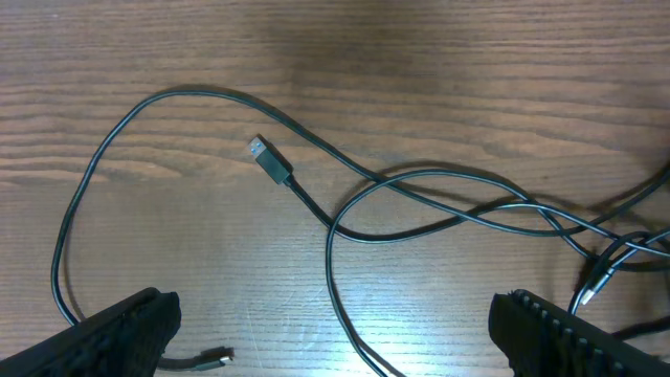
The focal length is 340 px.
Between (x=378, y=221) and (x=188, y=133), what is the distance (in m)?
0.167

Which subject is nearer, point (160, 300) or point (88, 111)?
point (160, 300)

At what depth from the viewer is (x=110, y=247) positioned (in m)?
0.273

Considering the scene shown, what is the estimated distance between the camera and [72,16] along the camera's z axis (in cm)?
27.2

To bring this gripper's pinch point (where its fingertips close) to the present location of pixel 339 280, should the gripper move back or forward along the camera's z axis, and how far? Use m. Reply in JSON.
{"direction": "forward", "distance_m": 0.175}

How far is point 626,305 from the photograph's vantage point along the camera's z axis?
0.266 meters

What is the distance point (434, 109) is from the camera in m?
0.267

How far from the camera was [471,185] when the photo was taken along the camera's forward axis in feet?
0.877

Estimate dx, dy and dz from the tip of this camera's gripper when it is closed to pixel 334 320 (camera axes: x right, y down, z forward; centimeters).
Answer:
(-0.1, 7.2, 17.5)

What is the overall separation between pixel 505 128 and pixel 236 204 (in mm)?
221

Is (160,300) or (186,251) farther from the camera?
(186,251)

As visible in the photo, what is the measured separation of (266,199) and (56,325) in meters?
0.202

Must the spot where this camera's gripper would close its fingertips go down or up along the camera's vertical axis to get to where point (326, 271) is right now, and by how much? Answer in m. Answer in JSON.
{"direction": "down", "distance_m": 0.032}

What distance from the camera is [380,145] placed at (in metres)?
0.268

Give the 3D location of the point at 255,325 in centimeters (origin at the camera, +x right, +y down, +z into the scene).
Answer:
(-6.5, 10.9, 27.2)

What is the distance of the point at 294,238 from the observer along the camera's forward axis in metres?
0.270

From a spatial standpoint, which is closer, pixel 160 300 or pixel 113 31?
pixel 160 300

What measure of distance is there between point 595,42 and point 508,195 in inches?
5.43

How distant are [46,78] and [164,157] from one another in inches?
4.61

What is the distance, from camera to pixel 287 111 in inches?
10.61

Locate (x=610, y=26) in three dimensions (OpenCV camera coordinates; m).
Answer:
(0.214, -0.127, 0.264)

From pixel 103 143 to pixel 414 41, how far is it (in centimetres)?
26.1

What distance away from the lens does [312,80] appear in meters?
0.269

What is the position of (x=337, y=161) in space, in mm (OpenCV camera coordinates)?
(0, -21, 269)

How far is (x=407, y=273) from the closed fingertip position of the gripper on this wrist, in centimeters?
18.6
